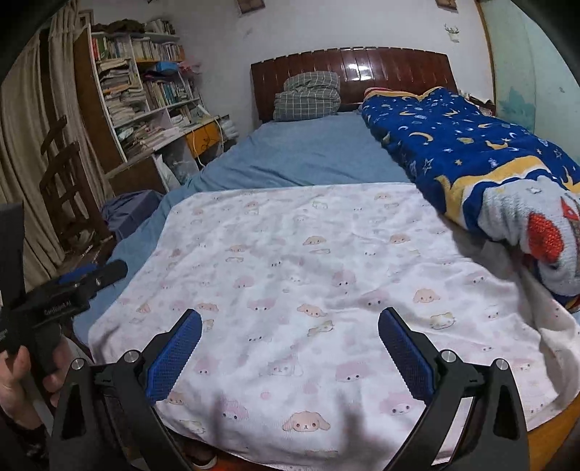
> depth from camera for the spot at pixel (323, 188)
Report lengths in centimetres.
51.6 centimetres
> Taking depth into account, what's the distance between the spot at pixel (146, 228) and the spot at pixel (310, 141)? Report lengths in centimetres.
74.0 centimetres
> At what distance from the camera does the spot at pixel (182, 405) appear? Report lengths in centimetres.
17.7 centimetres
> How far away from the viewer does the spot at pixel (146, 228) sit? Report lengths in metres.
0.571 metres
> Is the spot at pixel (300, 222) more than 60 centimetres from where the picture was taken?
no
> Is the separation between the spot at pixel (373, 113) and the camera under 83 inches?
yes
